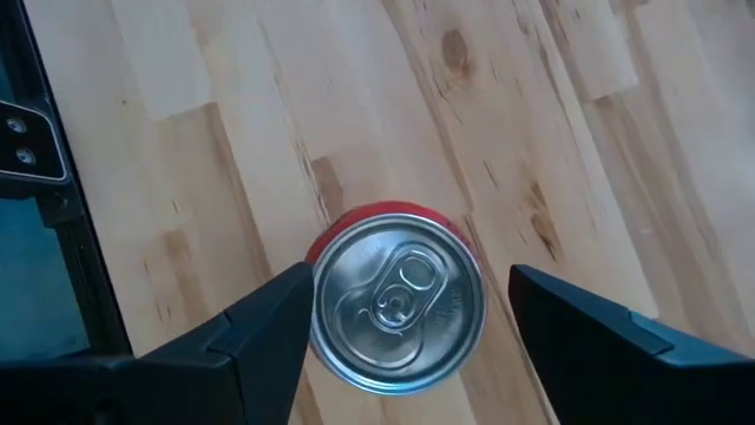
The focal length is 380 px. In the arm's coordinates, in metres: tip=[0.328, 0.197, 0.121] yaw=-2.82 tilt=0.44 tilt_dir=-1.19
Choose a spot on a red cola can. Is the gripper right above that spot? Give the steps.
Red cola can: at (396, 299)
Going straight down, the gripper lands at: (420, 277)
Offset right in the picture ≈ -0.006 m
Offset up in the picture ≈ -0.006 m
Picture right, in the arm's axes = (cos(yaw), sin(yaw)) = (cos(-2.82), sin(-2.82)) = (-0.949, -0.316)
Picture up, in the arm's axes = (-sin(yaw), cos(yaw)) = (0.316, -0.949)
Move = offset right × picture right + offset up × picture up = -0.006 × (-0.949, -0.316) + (-0.006) × (0.316, -0.949) = (0.004, 0.008) m
Goal = tip + move = (0.328, 0.197) + (0.004, 0.008) = (0.332, 0.205) m
Distance to move = √(0.004² + 0.008²) = 0.009 m
Lined up (within 0.02 m)? 0.009 < 0.02, so yes
